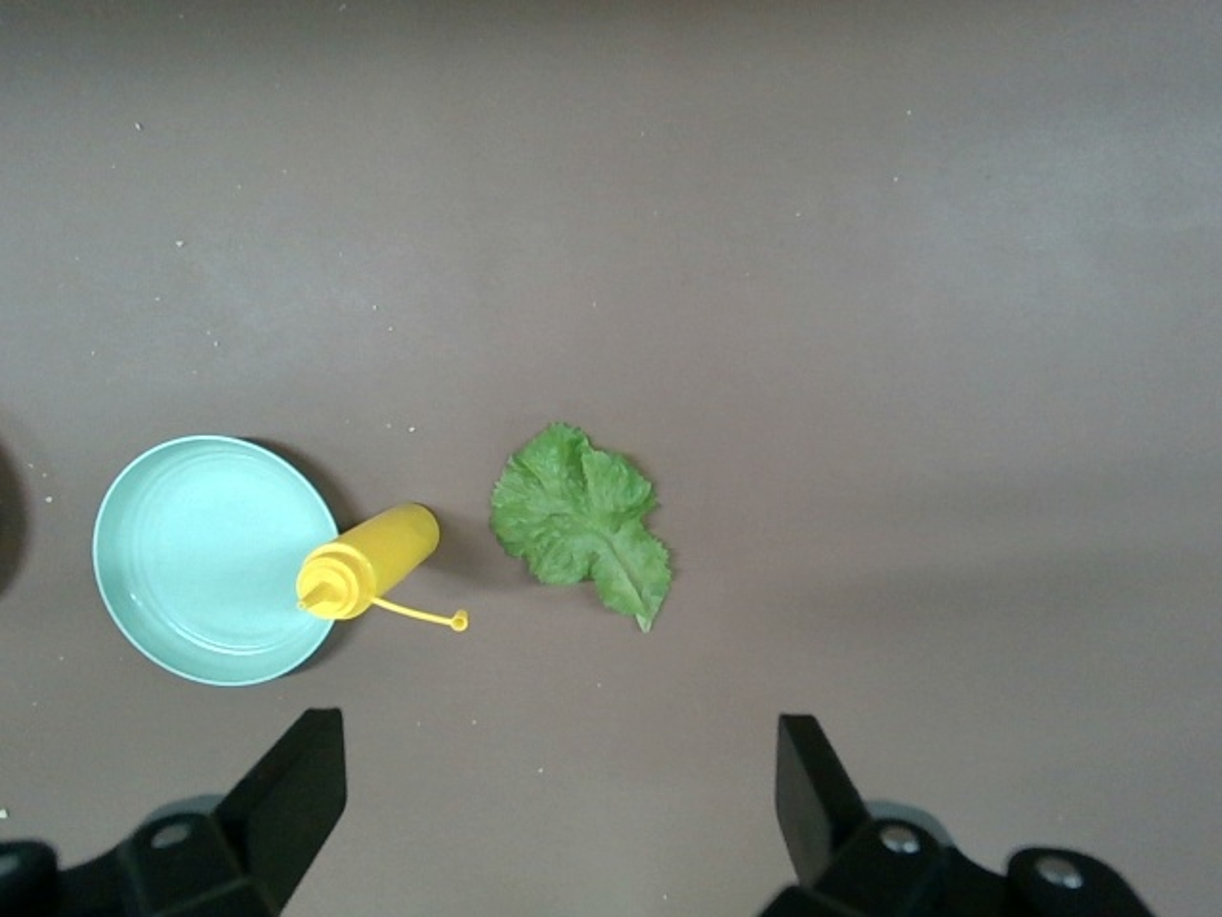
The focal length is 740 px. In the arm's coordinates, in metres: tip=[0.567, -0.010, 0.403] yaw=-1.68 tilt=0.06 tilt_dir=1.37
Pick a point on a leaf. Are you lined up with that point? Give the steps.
Leaf: at (581, 522)
Spot straight below the gripper: (626, 485)
Gap right in the picture: about -0.034 m
Gap up in the picture: about -0.029 m
Picture right, in the arm's axes = (cos(yaw), sin(yaw)) = (cos(-1.68), sin(-1.68)) = (-0.109, -0.994)
Picture up, in the arm's axes = (-sin(yaw), cos(yaw)) = (0.994, -0.109)
Move = gap right * picture right + gap up * picture up = -0.034 * (-0.109, -0.994) + (-0.029) * (0.994, -0.109) = (-0.025, 0.037) m
Goal = tip + move = (0.567, -0.010) + (-0.025, 0.037) = (0.542, 0.027) m
Distance to move = sqrt((-0.025)^2 + 0.037^2) = 0.045 m
Lined up (within 0.02 m)? 0.045 >= 0.02, so no
